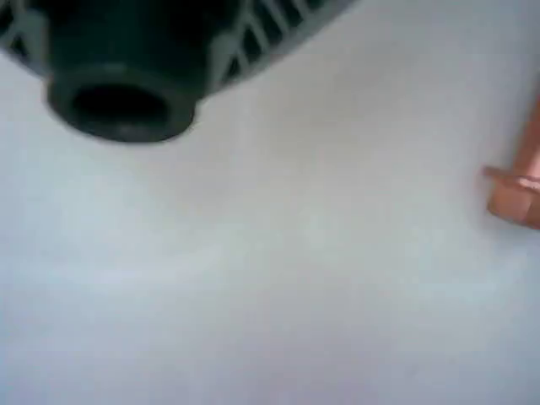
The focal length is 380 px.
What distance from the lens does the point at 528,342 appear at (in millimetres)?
155

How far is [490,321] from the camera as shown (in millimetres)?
159

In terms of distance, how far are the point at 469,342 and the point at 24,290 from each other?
20.2 cm

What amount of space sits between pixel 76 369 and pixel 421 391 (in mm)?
148

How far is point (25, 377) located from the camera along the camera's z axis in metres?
0.17

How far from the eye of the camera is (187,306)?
0.17m

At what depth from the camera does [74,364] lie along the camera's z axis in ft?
0.57

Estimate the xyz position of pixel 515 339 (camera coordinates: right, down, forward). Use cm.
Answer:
(10.2, 5.8, 15.6)

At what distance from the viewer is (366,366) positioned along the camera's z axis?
15.9cm

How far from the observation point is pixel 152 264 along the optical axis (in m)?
0.18

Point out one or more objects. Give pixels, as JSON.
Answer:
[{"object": "black sleeve", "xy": [123, 97]}]

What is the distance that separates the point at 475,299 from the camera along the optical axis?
0.16 meters

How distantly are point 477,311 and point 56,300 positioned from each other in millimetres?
188

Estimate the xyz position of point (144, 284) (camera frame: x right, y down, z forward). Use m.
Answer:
(-0.056, 0.041, 0.180)
